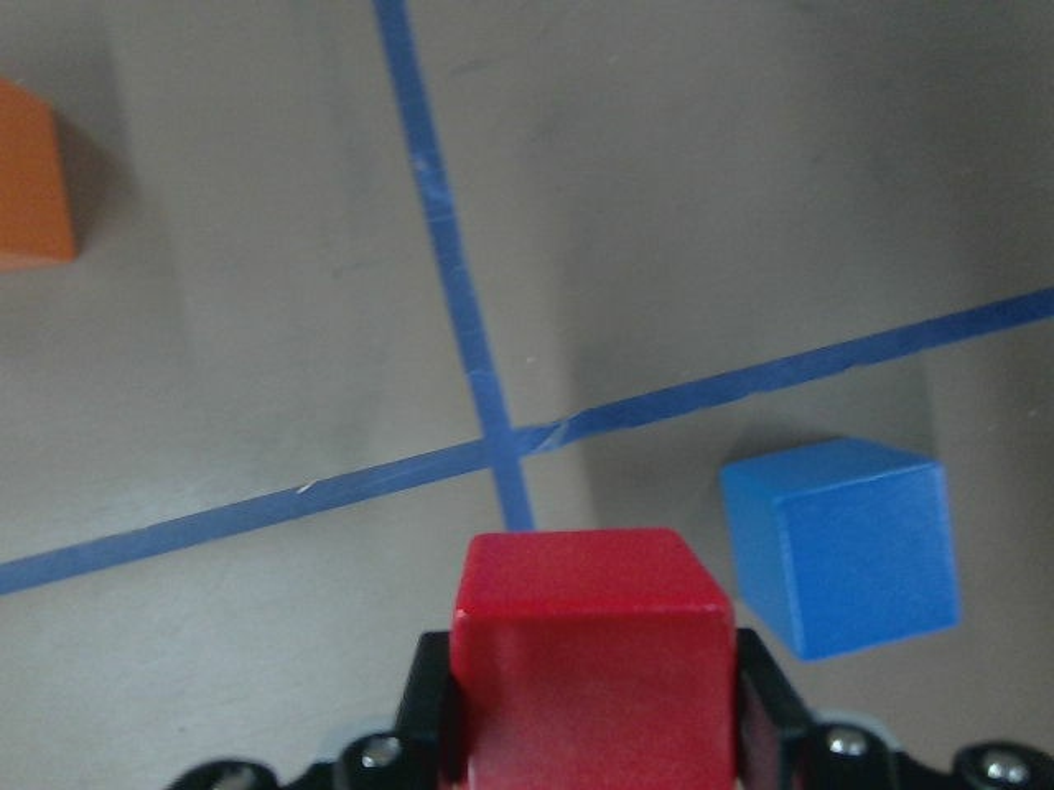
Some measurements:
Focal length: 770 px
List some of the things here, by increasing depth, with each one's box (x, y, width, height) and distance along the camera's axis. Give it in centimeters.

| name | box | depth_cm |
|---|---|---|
| blue cube | [721, 439, 237, 221] | 21.2 |
| orange block | [0, 77, 76, 195] | 21.8 |

